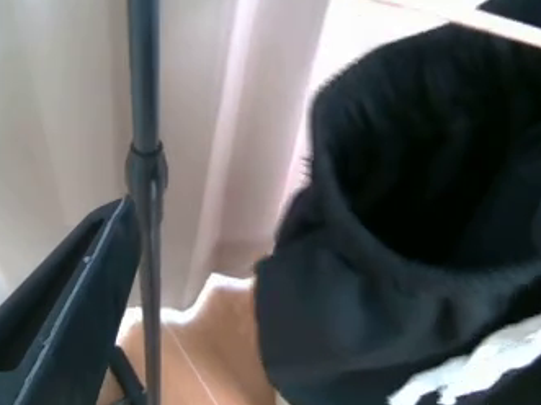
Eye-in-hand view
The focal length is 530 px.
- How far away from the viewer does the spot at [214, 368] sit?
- Its depth is about 124 centimeters.
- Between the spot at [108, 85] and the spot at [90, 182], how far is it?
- I get 17 centimeters.
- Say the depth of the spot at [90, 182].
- Depth: 77 centimeters.
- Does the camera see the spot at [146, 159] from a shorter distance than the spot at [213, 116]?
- yes
